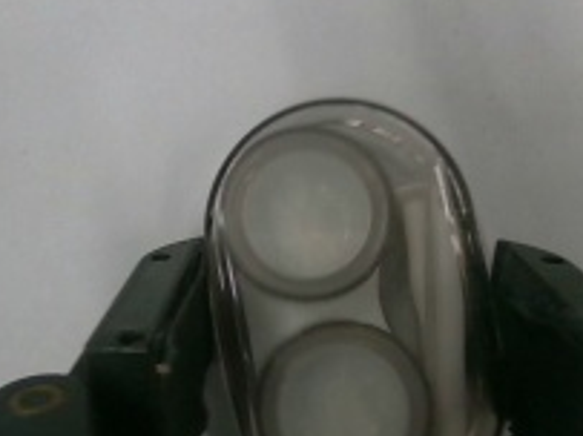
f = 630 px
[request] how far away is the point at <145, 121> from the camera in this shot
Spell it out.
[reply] one hundred thirteen millimetres
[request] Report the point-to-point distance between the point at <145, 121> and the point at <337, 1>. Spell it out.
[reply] forty-two millimetres
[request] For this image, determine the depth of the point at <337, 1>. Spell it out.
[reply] one hundred eighteen millimetres
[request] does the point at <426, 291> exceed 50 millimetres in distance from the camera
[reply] yes
